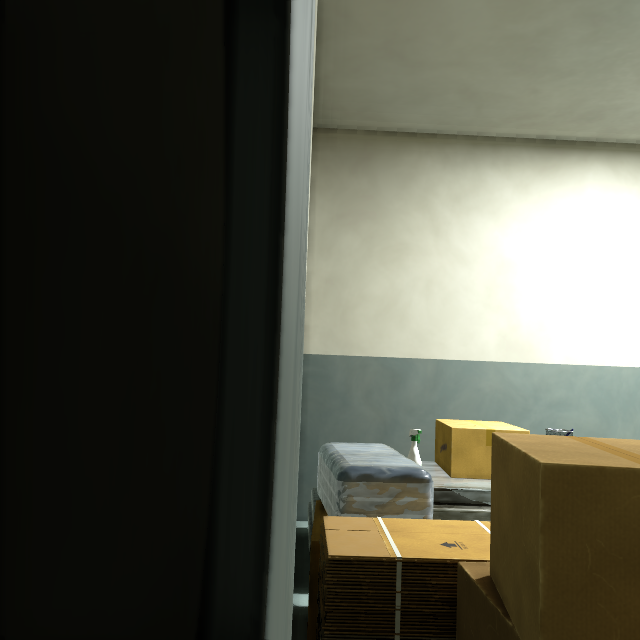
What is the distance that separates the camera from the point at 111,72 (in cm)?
29.5

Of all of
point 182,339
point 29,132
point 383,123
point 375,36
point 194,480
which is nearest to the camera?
point 29,132

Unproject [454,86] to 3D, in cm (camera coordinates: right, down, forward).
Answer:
(82.3, -142.8, 357.5)

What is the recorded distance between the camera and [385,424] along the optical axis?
4093 millimetres

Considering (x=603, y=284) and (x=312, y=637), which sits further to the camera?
(x=603, y=284)

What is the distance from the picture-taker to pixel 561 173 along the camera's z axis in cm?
428.5

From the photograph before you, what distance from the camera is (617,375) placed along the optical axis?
13.682ft

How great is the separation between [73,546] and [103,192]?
0.17 m

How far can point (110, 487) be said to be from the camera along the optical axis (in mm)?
321

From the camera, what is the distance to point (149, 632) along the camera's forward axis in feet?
1.39

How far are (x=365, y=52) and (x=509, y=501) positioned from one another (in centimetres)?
277.5

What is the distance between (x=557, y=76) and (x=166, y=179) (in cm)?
359.6

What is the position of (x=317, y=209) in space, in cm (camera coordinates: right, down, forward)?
(-1.8, -79.6, 421.0)

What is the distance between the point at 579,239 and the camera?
4248 mm

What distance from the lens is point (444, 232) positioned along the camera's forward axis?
4223 millimetres

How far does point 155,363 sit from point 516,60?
3.43 metres

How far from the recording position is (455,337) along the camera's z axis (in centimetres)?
416.1

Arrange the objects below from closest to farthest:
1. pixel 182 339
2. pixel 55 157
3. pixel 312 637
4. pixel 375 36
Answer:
pixel 55 157 → pixel 182 339 → pixel 312 637 → pixel 375 36

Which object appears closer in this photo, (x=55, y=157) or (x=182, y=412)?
(x=55, y=157)

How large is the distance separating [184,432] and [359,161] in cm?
395.4

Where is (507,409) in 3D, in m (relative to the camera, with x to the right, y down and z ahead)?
(1.324, 0.632, 4.127)

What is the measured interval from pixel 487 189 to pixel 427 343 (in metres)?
1.21
